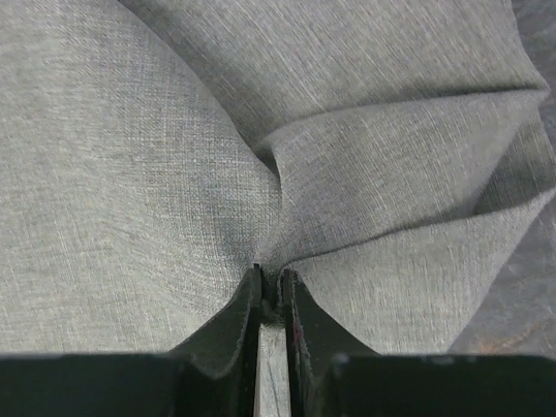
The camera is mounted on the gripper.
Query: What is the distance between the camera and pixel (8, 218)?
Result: 7.8 in.
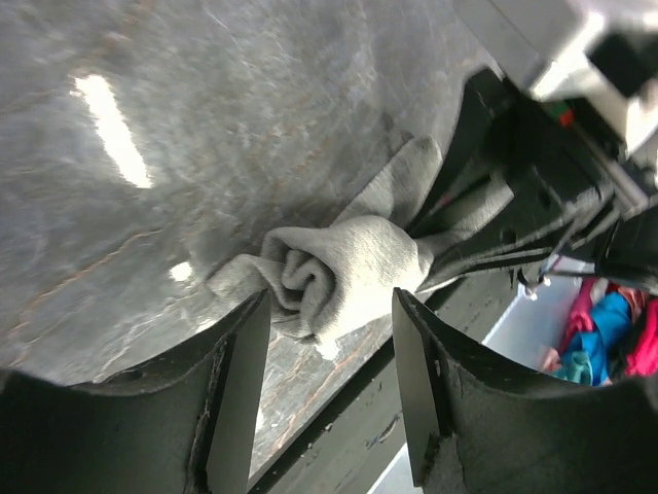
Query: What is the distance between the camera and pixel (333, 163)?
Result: 8.0 in.
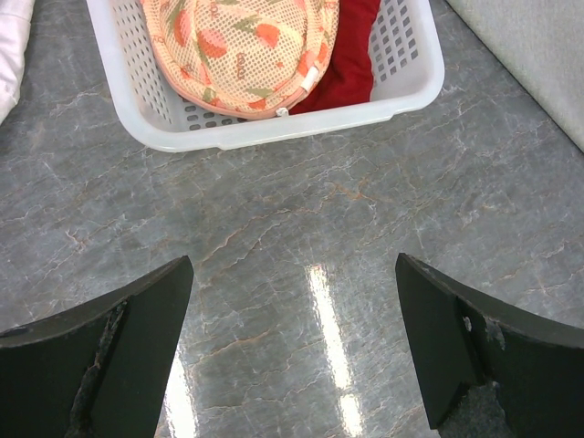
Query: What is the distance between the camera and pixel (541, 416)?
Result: 2.5 in.
